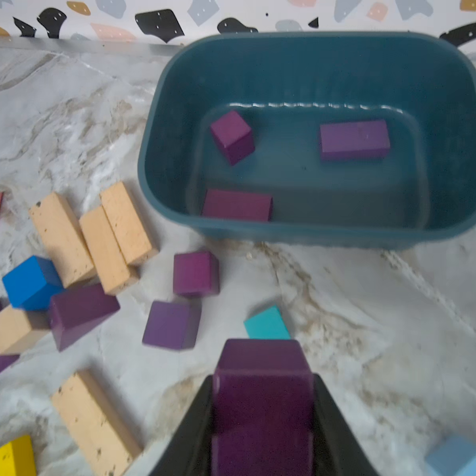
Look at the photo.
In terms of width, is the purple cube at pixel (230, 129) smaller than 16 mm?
Nope.
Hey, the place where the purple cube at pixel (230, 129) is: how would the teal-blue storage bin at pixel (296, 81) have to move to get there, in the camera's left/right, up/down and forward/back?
Left: 61 mm, down: 48 mm, back: 15 mm.
